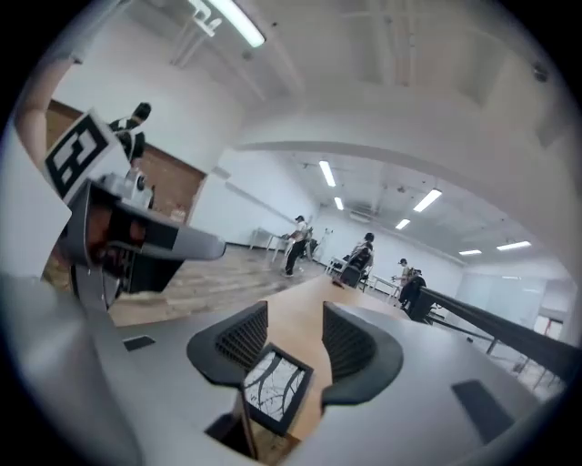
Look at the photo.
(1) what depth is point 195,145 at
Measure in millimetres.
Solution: 2051 mm.
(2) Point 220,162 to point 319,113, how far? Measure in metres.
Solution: 2.255 m.
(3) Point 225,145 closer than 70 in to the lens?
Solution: No.
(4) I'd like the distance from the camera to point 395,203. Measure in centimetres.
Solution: 438.4 cm.
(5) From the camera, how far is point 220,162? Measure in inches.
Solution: 103.7 in.
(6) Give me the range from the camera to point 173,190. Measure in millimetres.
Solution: 2125 mm.
